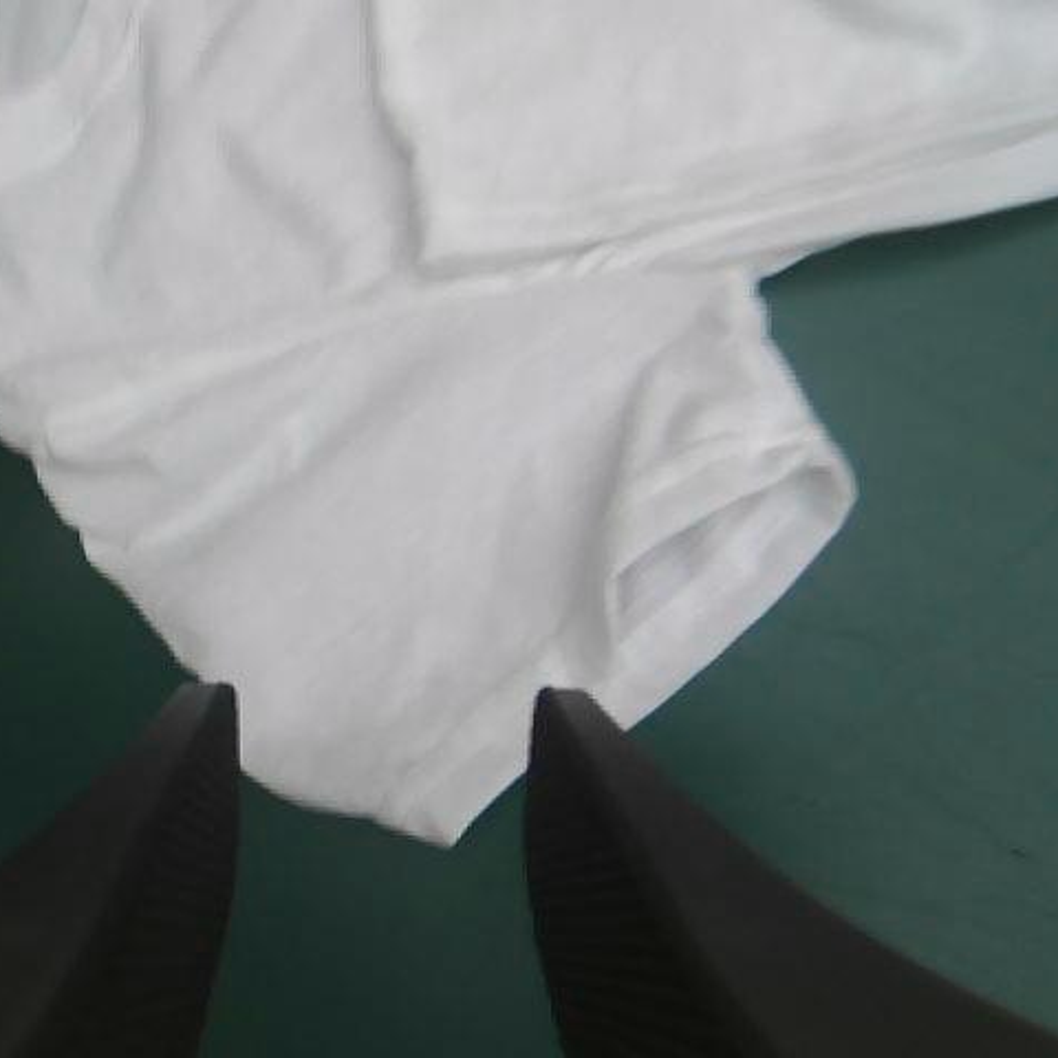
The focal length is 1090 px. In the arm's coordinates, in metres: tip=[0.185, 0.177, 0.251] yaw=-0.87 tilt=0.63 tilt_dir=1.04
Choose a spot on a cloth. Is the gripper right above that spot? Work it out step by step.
Cloth: pixel (400, 490)
Spot straight below the gripper: (519, 748)
Error right in the image ≈ -0.031 m
Error up in the image ≈ 0.068 m
Image right, in the arm's axes = (cos(yaw), sin(yaw)) = (cos(-0.87), sin(-0.87)) = (0.645, -0.764)
Image up, in the arm's axes = (-sin(yaw), cos(yaw)) = (0.764, 0.645)
Move = error right * image right + error up * image up = -0.031 * (0.645, -0.764) + 0.068 * (0.764, 0.645) = (0.032, 0.068) m
Goal = tip + move = (0.185, 0.177) + (0.032, 0.068) = (0.217, 0.245) m
Length of the move = sqrt(0.032^2 + 0.068^2) = 0.075 m
Lined up (within 0.02 m)? 0.075 >= 0.02, so no
